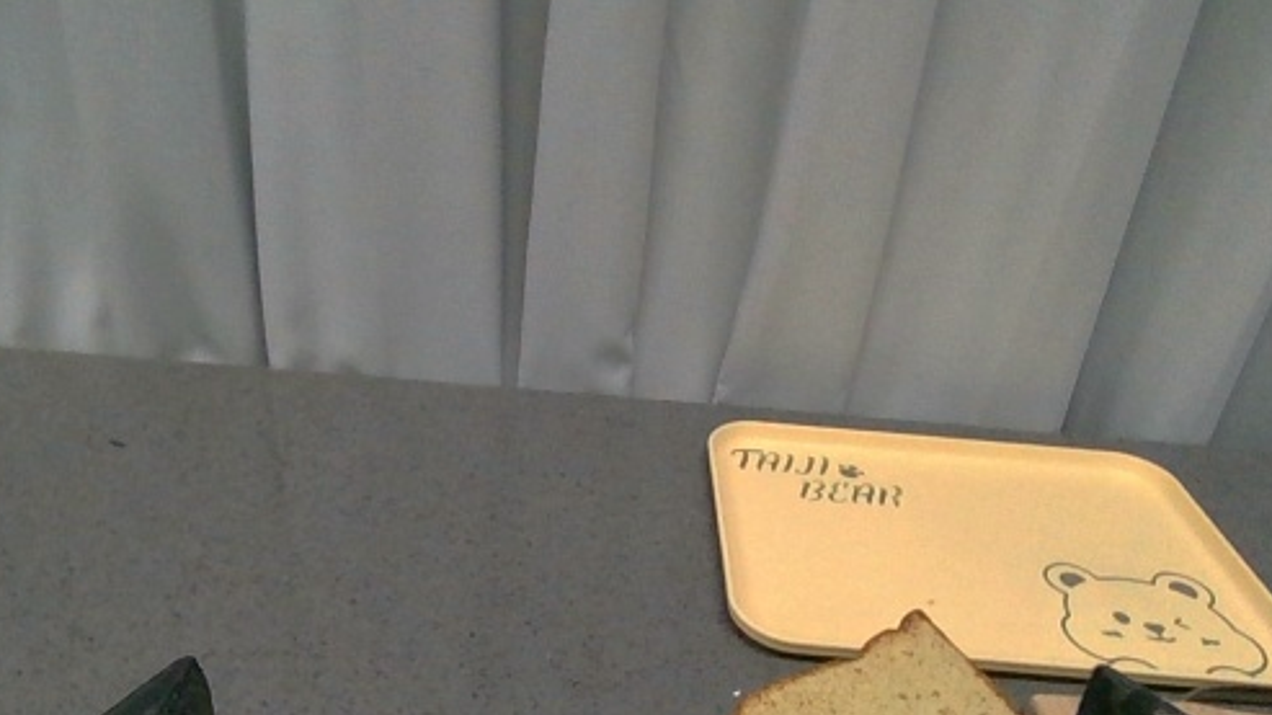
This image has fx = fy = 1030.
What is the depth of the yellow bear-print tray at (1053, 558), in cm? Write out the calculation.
Physical span ≈ 31.5 cm
Edge pixels: (721, 533), (1256, 577)
Span in the image = sqrt((1256 - 721)^2 + (577 - 533)^2) = 537 px
Depth = focal length * physical span / span in the image = 1030 * 31.5 / 537 = 60.4 cm
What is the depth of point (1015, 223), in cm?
66.7
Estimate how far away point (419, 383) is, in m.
0.771
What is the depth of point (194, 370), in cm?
77.3
